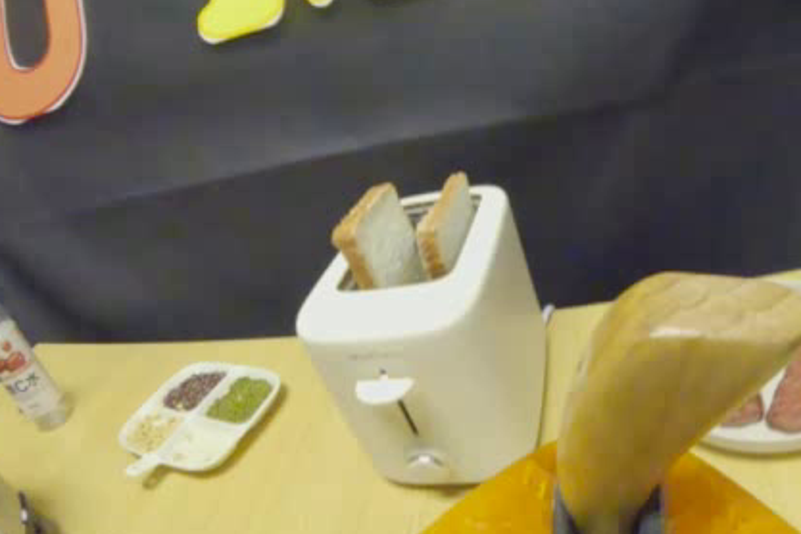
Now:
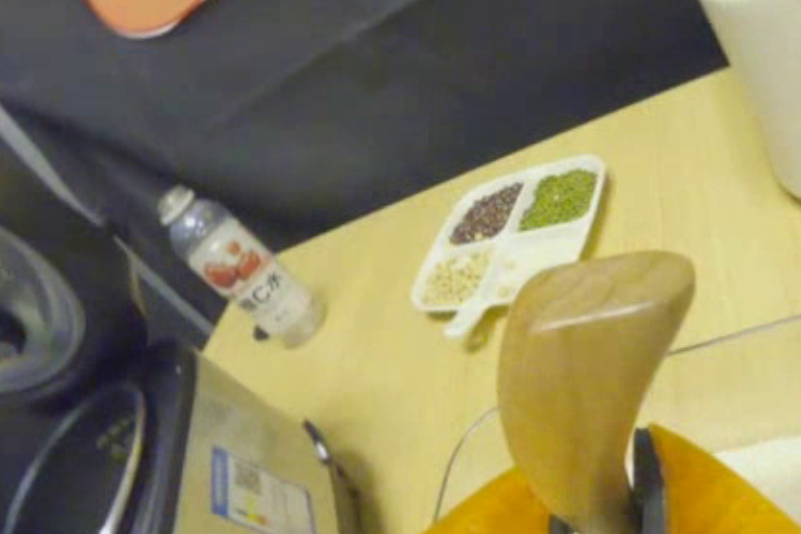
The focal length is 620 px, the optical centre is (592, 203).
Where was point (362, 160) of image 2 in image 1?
[135, 295]
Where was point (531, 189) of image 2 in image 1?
[229, 381]
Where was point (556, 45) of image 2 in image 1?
[297, 252]
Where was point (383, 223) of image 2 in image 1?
[133, 357]
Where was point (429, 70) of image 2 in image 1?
[197, 241]
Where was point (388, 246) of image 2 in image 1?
[125, 381]
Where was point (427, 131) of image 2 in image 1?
[186, 290]
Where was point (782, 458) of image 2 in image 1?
out of view
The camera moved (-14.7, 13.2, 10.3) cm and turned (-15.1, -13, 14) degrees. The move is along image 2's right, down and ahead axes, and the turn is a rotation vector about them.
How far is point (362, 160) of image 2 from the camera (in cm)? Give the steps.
Match in image 1: (135, 295)
Lens distortion: too large to triangulate
Depth by eye ≈ 71.7 cm
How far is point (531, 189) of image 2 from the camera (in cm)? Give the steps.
Match in image 1: (229, 381)
Lens distortion: too large to triangulate
Depth by eye ≈ 54.1 cm
